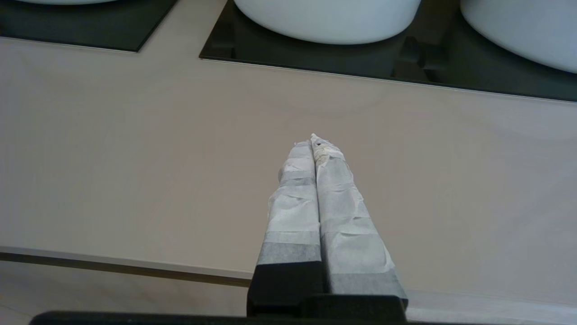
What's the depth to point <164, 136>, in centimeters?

Around 29.5 centimeters.

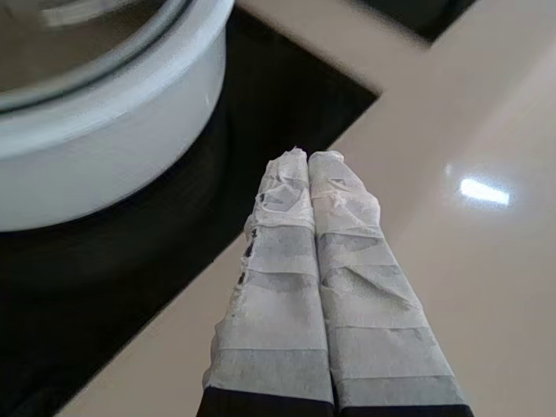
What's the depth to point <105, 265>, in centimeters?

Around 36.8 centimeters.

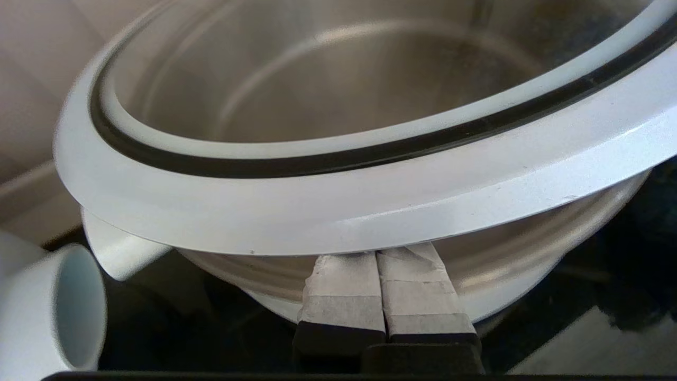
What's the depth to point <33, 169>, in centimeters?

Around 37.3 centimeters.

